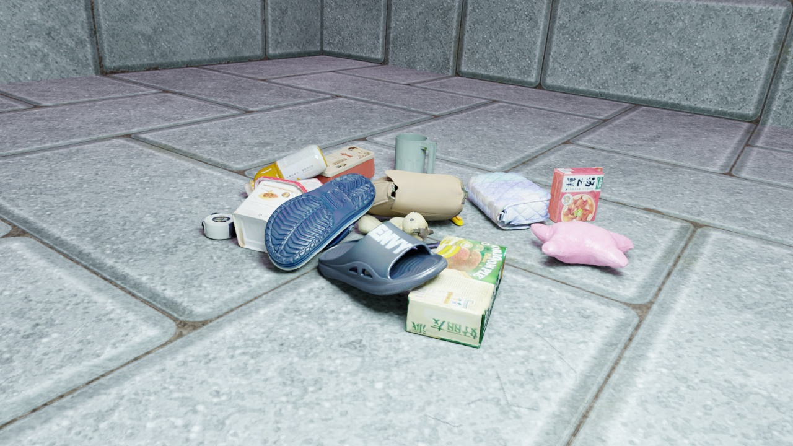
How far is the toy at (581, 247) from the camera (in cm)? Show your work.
Edges: (534, 234), (632, 243)
Actual size ≈ 18.8 cm
Size in pixels = √((632 − 534)² + (243 − 234)²) = 98 px
Focal length ≈ 570 px
Distance from the camera = focal length × actual size / size in pixels = 570 × 18.8 / 98 = 109.3 cm
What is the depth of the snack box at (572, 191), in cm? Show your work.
Edges: (550, 190), (601, 190)
Actual size ≈ 11.3 cm
Size in pixels = 601 − 550 = 51 px
Distance from the camera = focal length × actual size / size in pixels = 570 × 11.3 / 51 = 126.3 cm
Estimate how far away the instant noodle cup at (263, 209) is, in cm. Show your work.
Edges: (286, 181), (244, 248)
Actual size ≈ 14.8 cm
Size in pixels = √((286 − 244)² + (248 − 181)²) = 79 px
Distance from the camera = focal length × actual size / size in pixels = 570 × 14.8 / 79 = 106.8 cm
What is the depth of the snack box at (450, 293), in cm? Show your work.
Edges: (465, 238), (441, 339)
Actual size ≈ 16.5 cm
Size in pixels = √((465 − 441)² + (339 − 238)²) = 104 px
Distance from the camera = focal length × actual size / size in pixels = 570 × 16.5 / 104 = 90.4 cm
